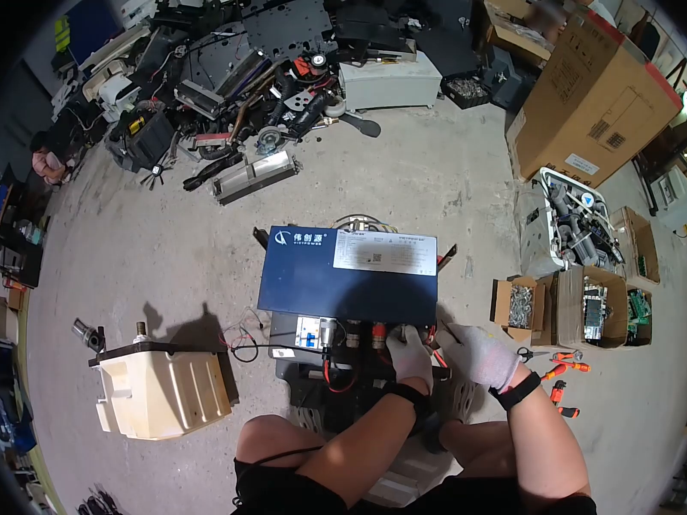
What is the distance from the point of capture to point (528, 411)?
0.231m

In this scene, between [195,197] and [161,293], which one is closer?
[161,293]

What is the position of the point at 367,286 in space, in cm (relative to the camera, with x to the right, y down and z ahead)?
(4.5, 5.4, 49.6)

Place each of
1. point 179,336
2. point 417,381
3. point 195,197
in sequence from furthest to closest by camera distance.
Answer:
1. point 195,197
2. point 179,336
3. point 417,381

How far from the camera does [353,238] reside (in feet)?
1.715

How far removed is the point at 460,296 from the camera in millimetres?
821

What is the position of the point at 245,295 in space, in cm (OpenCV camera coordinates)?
(-34.0, 12.9, 86.3)

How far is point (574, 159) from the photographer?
0.610m

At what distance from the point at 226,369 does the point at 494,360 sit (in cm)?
83.1

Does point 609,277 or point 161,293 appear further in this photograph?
point 161,293

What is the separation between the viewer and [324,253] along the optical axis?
518 mm

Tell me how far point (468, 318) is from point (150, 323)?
1.244 m

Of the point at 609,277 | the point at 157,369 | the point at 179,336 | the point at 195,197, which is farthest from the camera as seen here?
the point at 195,197

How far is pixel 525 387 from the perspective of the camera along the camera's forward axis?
0.251 metres

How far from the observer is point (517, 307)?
760mm

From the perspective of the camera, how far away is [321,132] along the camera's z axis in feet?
3.492

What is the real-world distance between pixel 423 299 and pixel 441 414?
0.446 meters

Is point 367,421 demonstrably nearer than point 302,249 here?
Yes

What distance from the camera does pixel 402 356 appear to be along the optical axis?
0.424 meters

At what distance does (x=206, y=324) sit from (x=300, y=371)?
1.451ft

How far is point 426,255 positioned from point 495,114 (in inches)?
42.56

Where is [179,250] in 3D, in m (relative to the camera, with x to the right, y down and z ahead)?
(-0.694, -0.039, 0.963)

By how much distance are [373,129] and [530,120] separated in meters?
0.672
